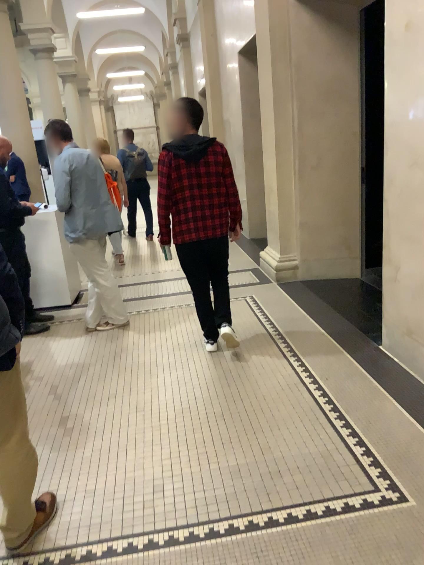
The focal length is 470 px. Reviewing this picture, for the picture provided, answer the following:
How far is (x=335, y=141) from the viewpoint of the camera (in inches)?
181

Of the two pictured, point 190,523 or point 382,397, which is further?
point 382,397

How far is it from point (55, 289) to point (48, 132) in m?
1.62

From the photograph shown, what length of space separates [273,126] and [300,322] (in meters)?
2.07

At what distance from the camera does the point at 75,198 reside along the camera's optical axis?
3.71 metres

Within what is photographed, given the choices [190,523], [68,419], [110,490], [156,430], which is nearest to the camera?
[190,523]

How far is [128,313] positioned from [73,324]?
0.51 metres

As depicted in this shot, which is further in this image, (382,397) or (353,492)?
(382,397)

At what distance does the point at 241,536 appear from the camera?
184cm

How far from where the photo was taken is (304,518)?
6.20 feet

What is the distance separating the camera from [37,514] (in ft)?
6.52

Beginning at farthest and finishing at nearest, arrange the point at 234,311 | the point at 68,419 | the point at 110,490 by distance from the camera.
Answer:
the point at 234,311 > the point at 68,419 > the point at 110,490

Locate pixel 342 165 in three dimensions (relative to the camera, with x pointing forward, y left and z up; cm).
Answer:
(465, -128, 114)

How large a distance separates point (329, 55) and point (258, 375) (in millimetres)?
3104

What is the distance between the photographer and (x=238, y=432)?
8.16 feet

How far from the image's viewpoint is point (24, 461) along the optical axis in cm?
173

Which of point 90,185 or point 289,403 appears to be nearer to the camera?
point 289,403

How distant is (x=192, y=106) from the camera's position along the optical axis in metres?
3.10

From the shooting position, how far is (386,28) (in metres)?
2.60

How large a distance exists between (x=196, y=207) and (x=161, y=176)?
31 centimetres

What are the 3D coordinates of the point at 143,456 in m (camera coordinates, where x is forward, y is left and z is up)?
(2.36, 0.35, -0.88)

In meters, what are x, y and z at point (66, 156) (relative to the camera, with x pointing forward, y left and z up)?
(3.72, 1.16, 0.98)

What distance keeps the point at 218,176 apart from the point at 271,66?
2097 mm
